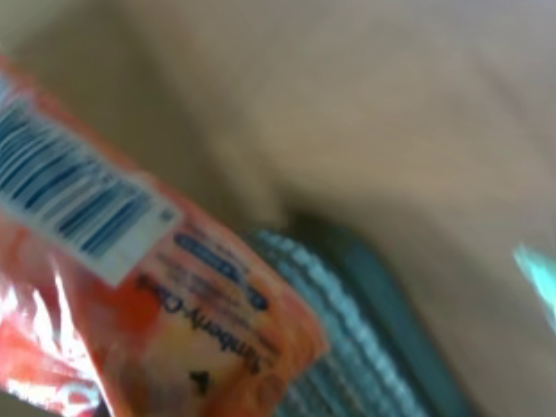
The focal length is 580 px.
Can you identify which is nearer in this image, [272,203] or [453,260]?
[453,260]

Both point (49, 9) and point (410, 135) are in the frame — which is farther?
point (49, 9)

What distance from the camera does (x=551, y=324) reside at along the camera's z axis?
1.275ft

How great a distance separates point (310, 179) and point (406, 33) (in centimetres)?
26.8

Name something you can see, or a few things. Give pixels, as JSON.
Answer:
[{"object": "blue-lined barcode", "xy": [50, 179]}]

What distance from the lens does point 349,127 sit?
43.6 centimetres

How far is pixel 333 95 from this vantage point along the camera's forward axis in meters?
0.425

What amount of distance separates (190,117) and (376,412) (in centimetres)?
45.2

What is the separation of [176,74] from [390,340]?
0.404 meters

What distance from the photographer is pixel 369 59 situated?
35.8cm

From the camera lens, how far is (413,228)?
1.502 ft

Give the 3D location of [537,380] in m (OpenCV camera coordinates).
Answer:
(0.182, 0.123, 0.455)

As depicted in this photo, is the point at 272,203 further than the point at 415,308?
Yes

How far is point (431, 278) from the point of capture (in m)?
0.492

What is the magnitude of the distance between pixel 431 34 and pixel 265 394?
0.854ft

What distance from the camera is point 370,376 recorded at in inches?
22.19

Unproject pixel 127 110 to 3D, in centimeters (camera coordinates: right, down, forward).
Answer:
(-23.3, -15.3, 87.6)

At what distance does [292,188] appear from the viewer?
636 mm
